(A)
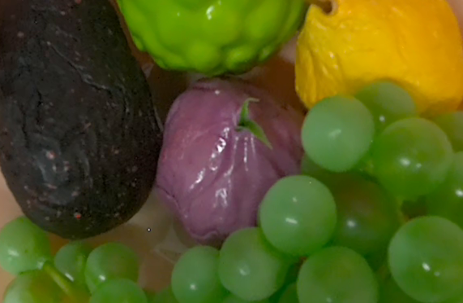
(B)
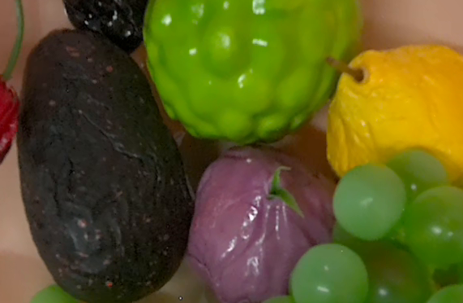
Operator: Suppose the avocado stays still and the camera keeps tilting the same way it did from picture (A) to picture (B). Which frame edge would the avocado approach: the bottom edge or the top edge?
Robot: the bottom edge
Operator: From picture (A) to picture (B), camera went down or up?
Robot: up
